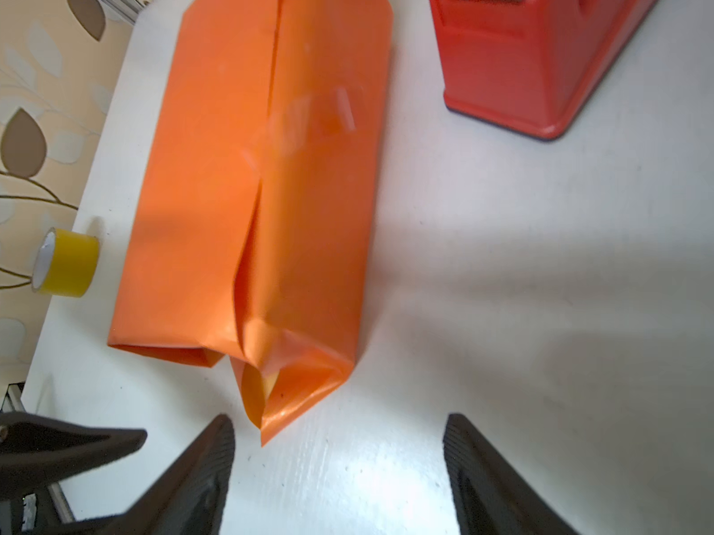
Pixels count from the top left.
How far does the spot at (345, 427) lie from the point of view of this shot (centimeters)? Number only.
16.2
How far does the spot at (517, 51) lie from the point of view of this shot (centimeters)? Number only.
10.8
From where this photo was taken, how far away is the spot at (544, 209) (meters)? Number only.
0.134
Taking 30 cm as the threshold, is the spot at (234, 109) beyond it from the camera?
Nope
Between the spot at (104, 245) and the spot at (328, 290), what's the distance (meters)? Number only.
0.450
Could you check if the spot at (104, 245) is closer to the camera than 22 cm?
Nope
